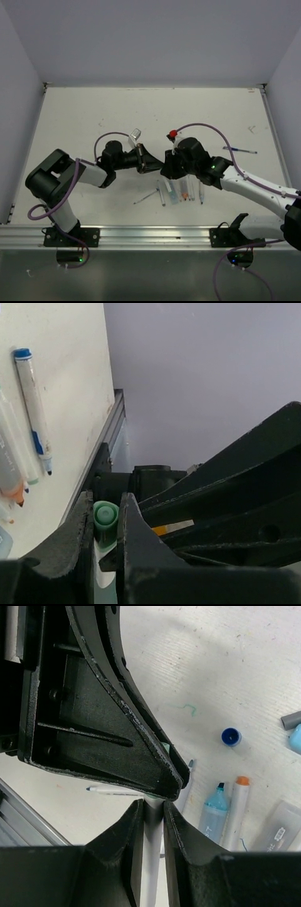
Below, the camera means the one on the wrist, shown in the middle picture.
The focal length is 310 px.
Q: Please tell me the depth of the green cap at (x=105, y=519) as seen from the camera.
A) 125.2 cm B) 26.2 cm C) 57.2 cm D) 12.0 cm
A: D) 12.0 cm
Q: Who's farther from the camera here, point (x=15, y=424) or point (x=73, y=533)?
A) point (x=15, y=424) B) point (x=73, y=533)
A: A) point (x=15, y=424)
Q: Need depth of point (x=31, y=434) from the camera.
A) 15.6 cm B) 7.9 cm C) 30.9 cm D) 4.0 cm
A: C) 30.9 cm
